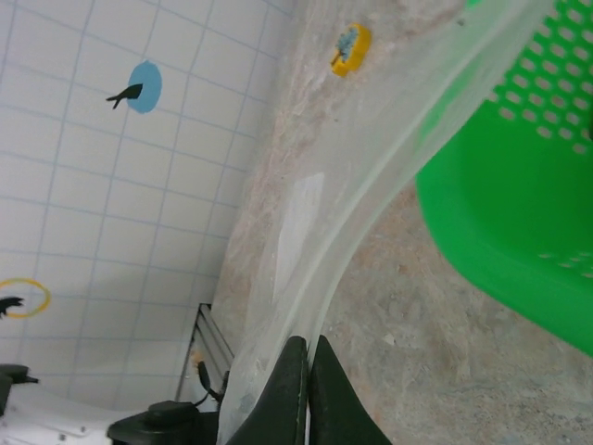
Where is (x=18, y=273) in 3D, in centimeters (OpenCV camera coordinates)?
(-44.4, 7.9, 56.5)

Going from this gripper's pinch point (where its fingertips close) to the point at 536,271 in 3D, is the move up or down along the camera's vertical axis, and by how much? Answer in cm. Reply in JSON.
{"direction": "up", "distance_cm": 1.9}

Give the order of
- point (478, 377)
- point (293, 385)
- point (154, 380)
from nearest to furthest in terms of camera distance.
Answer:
point (293, 385) → point (478, 377) → point (154, 380)

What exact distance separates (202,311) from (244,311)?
20.4cm

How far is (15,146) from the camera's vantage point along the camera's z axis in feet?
1.752

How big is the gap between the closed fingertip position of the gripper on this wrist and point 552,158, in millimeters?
157

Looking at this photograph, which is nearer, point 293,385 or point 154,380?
point 293,385

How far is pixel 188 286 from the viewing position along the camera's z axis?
27.37 inches

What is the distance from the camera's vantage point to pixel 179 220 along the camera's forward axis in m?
0.664

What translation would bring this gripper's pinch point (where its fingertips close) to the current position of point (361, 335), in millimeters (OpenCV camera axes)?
(51, 62, 216)

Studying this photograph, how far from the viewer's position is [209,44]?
630mm

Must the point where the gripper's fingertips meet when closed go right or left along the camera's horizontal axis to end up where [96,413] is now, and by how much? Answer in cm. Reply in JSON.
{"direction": "left", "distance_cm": 22.9}

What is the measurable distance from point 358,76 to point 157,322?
21.98 inches

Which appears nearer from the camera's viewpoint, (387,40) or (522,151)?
(522,151)

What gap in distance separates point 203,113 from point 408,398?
1.850 feet

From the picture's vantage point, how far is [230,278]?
2.002ft

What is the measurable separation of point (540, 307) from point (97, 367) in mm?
731

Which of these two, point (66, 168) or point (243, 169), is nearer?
point (66, 168)

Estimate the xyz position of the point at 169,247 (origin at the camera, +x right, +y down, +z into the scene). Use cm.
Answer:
(-24.0, 4.6, 66.5)

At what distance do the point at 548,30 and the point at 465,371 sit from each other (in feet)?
0.621

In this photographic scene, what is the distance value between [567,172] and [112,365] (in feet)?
2.410

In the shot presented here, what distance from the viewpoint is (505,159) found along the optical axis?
0.162m

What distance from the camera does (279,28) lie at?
0.680m

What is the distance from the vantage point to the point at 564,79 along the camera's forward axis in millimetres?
163

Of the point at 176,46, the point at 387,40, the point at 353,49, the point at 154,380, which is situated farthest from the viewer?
the point at 154,380

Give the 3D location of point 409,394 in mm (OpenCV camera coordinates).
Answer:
(78, 123, 257)

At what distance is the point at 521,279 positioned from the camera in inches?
4.60
